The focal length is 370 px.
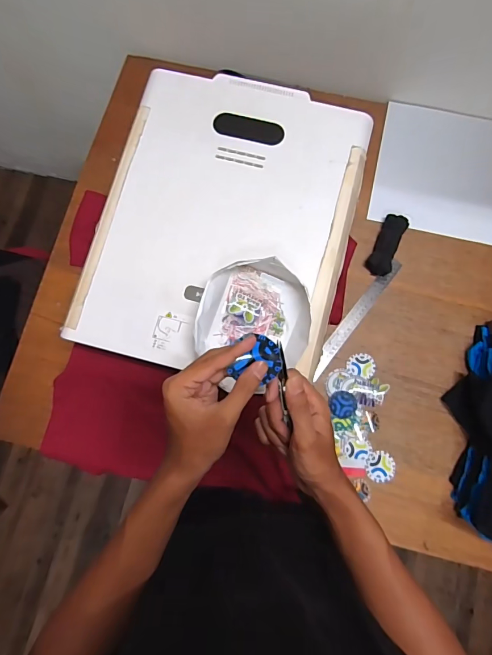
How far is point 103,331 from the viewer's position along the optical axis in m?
0.60

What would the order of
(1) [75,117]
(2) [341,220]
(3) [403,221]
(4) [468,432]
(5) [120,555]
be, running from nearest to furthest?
(5) [120,555] < (2) [341,220] < (4) [468,432] < (3) [403,221] < (1) [75,117]

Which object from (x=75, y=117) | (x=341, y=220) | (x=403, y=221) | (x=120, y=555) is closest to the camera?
(x=120, y=555)

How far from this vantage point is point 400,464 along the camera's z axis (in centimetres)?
70.5

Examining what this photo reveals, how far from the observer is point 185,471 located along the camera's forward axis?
0.35 meters

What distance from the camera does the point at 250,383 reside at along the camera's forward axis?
363 millimetres

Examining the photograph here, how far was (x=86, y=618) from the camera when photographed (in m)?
0.33

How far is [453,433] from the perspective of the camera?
71.2cm

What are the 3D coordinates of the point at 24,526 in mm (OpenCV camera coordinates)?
(-863, 775, 1458)

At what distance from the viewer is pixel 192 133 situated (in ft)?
2.12

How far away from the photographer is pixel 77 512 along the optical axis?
145.4cm

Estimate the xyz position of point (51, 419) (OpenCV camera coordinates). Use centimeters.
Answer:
(-37.2, 17.5, 71.6)

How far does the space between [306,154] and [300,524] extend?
564 mm

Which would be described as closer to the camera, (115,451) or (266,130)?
(266,130)

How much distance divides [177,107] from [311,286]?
0.39 metres

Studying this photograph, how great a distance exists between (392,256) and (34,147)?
180.9 cm

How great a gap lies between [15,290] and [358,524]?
992 millimetres

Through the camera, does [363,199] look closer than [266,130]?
No

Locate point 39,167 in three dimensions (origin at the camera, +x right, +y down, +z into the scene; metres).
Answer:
(-1.022, -0.794, 1.854)

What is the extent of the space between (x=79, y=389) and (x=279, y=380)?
46.6 centimetres

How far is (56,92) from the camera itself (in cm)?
168.0

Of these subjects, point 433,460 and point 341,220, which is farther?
point 433,460

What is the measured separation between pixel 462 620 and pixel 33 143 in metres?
2.66
